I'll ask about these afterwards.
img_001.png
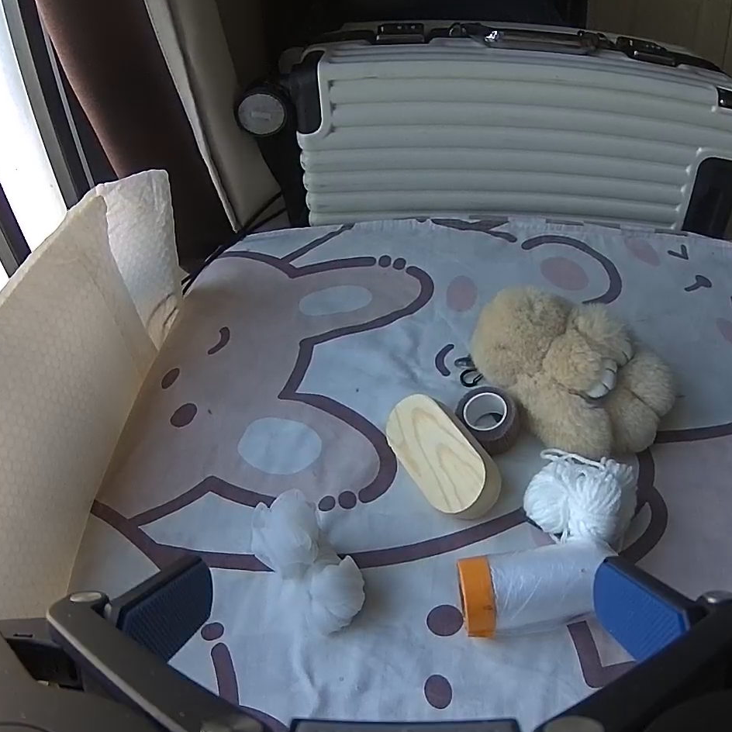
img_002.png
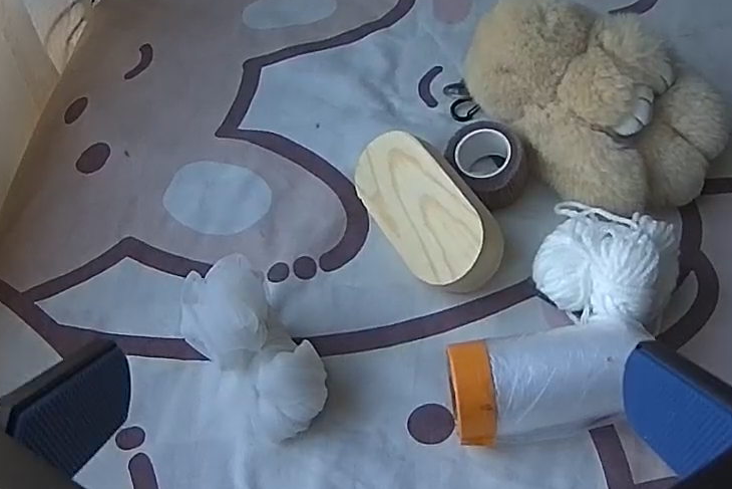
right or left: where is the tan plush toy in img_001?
Right.

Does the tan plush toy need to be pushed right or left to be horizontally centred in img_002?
Left.

